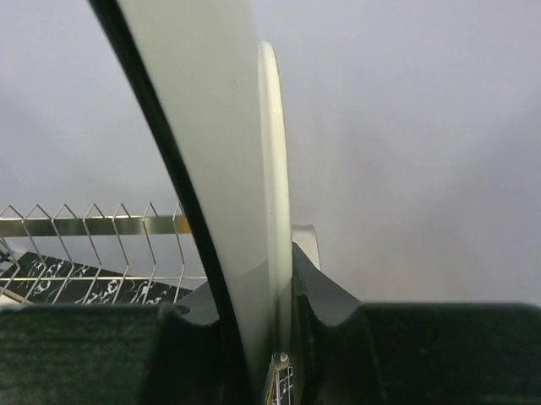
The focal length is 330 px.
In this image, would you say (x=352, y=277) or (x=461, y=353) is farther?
(x=352, y=277)

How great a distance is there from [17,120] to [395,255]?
0.61 m

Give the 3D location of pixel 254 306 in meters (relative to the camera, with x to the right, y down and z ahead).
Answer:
(-0.005, 0.025, 0.082)

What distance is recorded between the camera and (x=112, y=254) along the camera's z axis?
2.319ft

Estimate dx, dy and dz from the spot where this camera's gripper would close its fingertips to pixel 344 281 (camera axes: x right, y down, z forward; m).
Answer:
(0.122, 0.109, 0.414)

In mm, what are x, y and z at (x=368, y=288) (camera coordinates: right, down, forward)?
(161, 139, 559)

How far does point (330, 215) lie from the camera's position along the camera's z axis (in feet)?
1.54

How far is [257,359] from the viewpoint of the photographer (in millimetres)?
83

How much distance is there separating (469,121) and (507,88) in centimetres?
4.2

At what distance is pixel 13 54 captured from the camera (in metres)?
0.42

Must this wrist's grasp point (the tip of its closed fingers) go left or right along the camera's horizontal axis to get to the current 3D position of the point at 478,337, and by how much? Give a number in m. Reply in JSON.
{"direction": "right", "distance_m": 0.022}

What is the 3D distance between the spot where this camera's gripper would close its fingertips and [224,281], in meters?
0.08

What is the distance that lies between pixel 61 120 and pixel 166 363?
0.55 m

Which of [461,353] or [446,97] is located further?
[446,97]

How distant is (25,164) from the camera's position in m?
0.57

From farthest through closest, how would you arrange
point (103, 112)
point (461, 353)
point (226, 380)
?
point (103, 112)
point (226, 380)
point (461, 353)

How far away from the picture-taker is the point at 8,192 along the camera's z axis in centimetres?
64.8

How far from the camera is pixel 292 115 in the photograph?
0.38 meters

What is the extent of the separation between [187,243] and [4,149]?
0.35 m

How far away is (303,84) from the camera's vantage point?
0.36 m

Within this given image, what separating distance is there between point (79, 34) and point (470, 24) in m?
0.41

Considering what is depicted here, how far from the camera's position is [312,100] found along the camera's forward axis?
0.37m

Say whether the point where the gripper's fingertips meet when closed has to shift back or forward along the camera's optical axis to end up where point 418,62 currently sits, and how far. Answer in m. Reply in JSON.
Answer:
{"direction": "forward", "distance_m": 0.167}

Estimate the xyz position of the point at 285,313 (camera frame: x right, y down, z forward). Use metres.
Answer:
(0.003, 0.032, 0.099)

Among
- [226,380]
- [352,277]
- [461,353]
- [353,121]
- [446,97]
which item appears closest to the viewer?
[461,353]

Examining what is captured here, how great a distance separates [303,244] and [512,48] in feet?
0.85

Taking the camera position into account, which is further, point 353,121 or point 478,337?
point 353,121
